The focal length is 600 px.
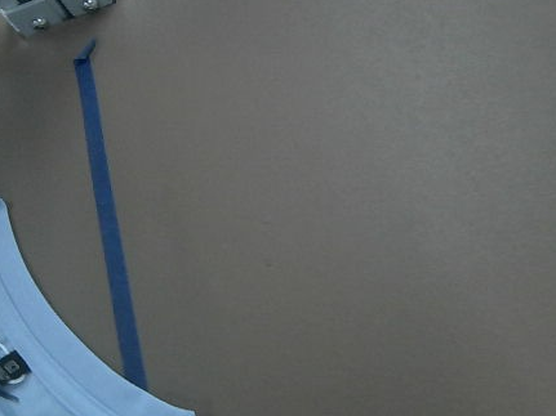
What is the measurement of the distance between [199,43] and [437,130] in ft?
0.472

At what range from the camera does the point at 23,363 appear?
0.284 metres

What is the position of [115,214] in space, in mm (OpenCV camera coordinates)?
(-84, 3, 307)

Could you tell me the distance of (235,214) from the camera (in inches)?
11.60

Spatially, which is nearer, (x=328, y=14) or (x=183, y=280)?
(x=183, y=280)

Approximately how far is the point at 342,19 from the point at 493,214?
0.135m

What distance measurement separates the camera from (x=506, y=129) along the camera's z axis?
285 mm

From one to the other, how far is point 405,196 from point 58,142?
19.3 cm

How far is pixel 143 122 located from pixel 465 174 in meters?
0.170

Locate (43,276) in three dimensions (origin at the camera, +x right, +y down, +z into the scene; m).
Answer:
(-0.120, 0.035, 0.301)

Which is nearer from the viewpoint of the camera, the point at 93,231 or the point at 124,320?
the point at 124,320

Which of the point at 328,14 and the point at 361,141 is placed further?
the point at 328,14

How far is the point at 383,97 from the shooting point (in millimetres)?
304

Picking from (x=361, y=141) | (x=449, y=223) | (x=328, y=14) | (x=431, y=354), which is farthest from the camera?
(x=328, y=14)

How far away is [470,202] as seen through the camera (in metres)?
0.274

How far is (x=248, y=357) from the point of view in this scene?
0.870 ft

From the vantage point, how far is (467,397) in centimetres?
24.2

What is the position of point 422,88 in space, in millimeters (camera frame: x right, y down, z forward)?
(73, -60, 302)

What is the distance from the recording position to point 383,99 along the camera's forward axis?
30.4 centimetres

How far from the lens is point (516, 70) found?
296 mm

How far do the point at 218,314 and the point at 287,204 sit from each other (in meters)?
0.063

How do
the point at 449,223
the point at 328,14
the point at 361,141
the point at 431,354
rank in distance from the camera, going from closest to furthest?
1. the point at 431,354
2. the point at 449,223
3. the point at 361,141
4. the point at 328,14
